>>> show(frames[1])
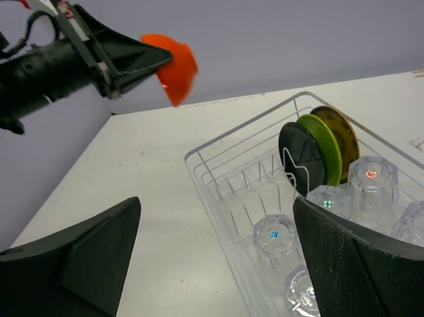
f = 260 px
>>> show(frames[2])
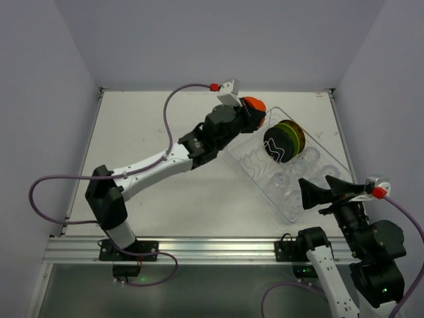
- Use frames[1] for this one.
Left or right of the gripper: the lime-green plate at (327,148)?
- right
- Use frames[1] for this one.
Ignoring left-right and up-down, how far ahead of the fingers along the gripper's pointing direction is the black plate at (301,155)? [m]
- around 0.227 m
